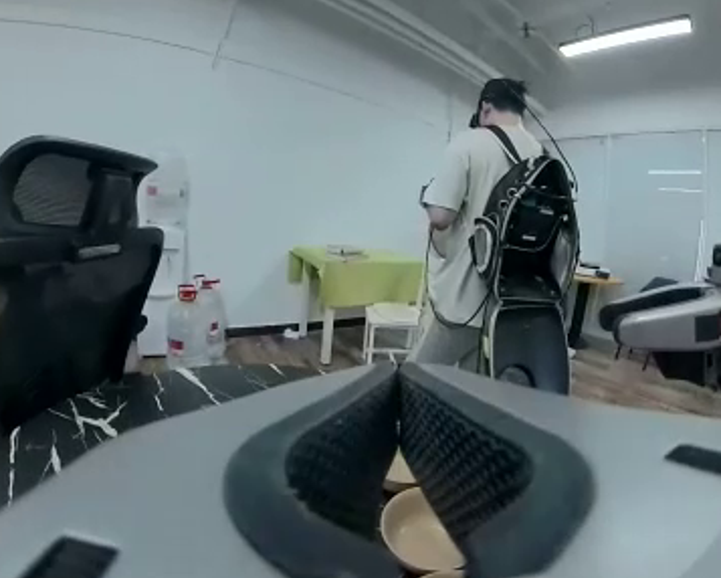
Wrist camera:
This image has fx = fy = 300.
Is the spot at x=616, y=294 in front of the spot at x=257, y=25, as seen from the camera? (yes/no)

No

Depth comparison between the spot at x=182, y=100 and the spot at x=619, y=100: which is farther?

spot at x=619, y=100

What's the depth of the spot at x=546, y=75 in this frame, in centimeters? Roughly is fine. Number only.

302

Where along the depth axis is the spot at x=394, y=300, counting from the camera, in centimeters? Roughly is fine. Number only.

230

